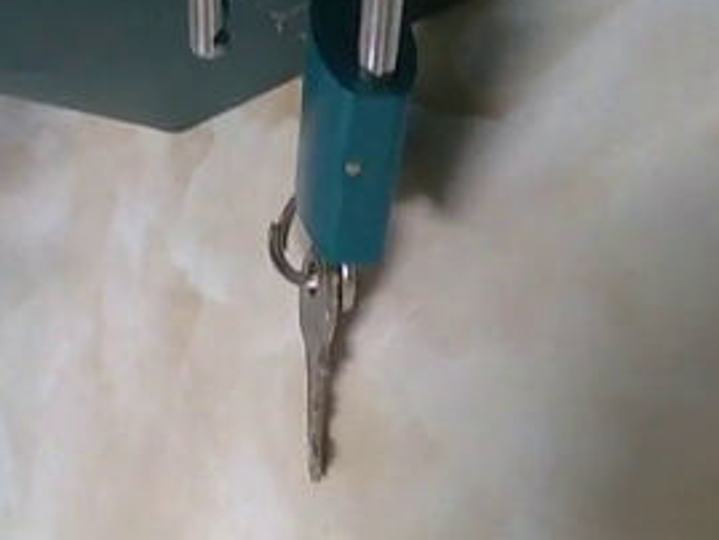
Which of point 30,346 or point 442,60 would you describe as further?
point 30,346

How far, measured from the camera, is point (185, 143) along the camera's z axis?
0.577 feet

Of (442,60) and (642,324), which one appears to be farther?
(442,60)

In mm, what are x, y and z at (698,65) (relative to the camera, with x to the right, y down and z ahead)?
(34, -21, 104)

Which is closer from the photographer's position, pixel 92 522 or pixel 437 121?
pixel 437 121

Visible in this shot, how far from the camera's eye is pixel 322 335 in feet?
0.455

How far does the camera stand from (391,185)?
0.381 feet

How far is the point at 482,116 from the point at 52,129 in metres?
0.118

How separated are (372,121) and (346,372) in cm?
4.2

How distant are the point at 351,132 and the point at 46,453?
0.116 metres

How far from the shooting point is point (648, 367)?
0.105m

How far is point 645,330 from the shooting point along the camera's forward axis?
10.6cm

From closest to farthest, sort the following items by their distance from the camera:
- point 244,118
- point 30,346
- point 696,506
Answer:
1. point 696,506
2. point 244,118
3. point 30,346

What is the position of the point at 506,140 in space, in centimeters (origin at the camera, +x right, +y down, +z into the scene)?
(1.7, -1.5, 12.3)

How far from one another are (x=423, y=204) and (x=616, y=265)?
1.20 inches

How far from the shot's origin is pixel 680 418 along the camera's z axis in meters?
0.102

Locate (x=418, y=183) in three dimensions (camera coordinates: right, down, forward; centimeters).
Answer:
(0.8, -1.1, 13.3)

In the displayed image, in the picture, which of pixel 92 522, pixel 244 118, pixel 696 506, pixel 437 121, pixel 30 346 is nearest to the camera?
pixel 696 506

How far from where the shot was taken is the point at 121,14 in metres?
0.132

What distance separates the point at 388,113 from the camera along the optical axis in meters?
0.109

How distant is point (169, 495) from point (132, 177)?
5.6 centimetres

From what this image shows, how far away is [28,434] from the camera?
0.207 m

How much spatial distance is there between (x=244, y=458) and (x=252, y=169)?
0.043 meters
